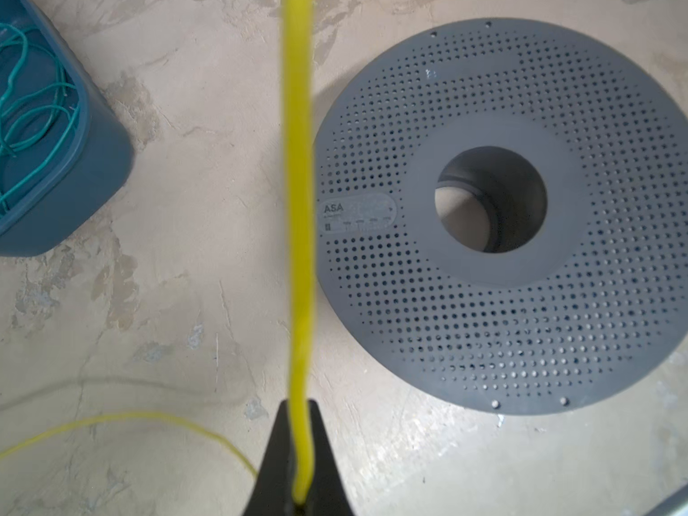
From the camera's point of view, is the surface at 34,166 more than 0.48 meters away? no
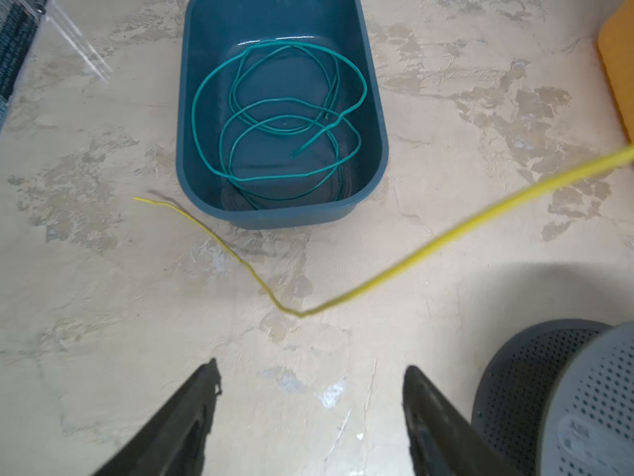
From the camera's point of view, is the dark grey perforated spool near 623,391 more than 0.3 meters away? no
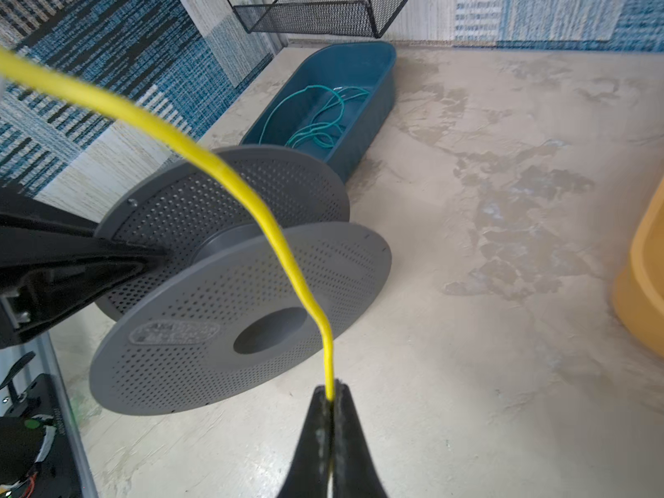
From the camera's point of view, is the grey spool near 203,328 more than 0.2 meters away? no
